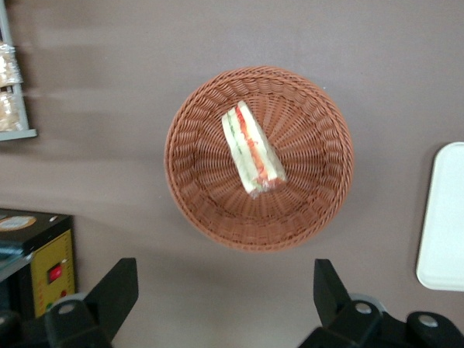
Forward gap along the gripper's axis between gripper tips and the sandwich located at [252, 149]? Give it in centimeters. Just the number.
26.3

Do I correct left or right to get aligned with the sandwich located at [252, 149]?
right

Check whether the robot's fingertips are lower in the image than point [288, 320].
no

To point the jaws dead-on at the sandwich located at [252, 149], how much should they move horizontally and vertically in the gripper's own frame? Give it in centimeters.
right by 1.7, up by 3.3

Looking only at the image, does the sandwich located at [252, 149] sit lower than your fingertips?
no

